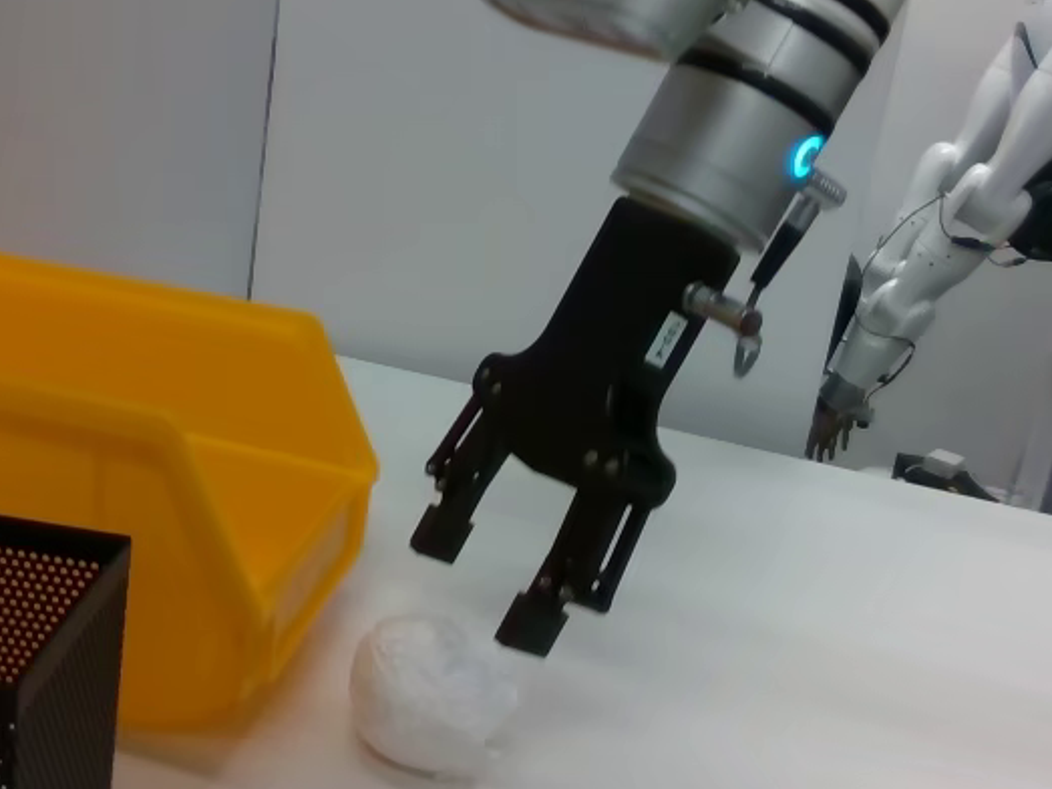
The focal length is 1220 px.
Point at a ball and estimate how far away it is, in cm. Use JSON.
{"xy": [433, 699], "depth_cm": 42.0}
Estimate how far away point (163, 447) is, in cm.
37.9
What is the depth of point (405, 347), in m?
0.883
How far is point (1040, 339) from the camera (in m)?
2.456
